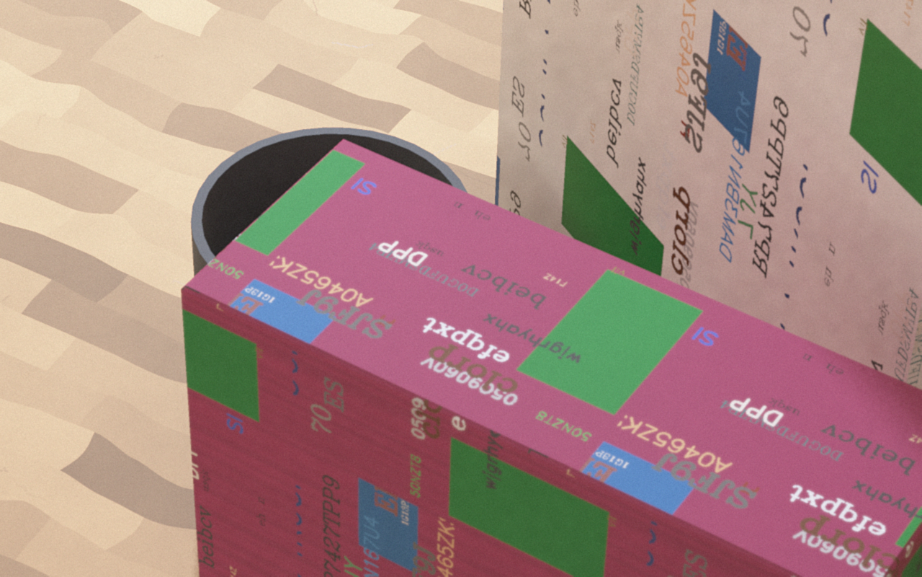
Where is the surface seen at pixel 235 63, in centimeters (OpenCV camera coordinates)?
(-7.7, -7.7, 91.2)

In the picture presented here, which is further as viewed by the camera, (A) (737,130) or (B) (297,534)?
(A) (737,130)

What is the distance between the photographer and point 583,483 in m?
0.518

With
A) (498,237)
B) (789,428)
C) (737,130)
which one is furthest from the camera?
(737,130)

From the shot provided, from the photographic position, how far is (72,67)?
908 mm

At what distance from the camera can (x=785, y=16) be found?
1.989ft

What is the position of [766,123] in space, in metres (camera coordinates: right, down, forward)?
(0.072, -0.039, 0.629)

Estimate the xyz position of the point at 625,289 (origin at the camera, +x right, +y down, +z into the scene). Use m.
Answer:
(0.034, 0.000, 0.557)

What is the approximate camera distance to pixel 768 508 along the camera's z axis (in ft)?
1.679

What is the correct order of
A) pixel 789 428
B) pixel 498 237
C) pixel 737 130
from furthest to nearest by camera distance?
pixel 737 130
pixel 498 237
pixel 789 428

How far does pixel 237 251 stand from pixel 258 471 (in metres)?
0.050

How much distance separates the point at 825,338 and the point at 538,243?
10.1 centimetres

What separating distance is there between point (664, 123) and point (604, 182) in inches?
1.83

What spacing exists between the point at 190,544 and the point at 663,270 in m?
0.157

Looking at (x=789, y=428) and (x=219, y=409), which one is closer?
(x=789, y=428)

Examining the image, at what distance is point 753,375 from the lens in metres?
0.539

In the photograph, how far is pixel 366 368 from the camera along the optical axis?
1.764 ft

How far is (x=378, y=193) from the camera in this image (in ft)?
1.897

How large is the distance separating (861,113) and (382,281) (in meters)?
0.116

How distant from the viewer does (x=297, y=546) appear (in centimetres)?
58.6

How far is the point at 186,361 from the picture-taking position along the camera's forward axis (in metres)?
0.569

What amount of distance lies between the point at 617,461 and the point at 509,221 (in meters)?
0.074
